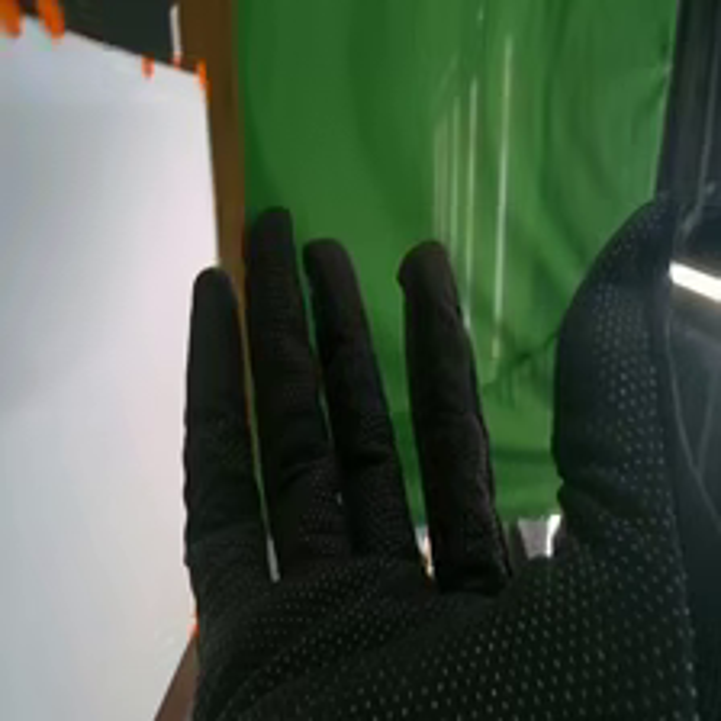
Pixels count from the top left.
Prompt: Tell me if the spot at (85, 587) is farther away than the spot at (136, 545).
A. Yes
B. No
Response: B.

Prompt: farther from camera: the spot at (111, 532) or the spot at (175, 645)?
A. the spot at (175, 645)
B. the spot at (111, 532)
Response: A.

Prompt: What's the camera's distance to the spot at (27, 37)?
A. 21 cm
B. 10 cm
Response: A.

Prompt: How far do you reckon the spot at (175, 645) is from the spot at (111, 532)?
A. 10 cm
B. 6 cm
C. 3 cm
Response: A.

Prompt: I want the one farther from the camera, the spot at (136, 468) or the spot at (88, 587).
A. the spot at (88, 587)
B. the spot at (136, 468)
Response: B.

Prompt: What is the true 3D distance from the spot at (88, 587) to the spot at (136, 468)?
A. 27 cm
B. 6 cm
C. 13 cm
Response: B.

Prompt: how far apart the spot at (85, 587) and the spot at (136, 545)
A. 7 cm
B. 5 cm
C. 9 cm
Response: B.

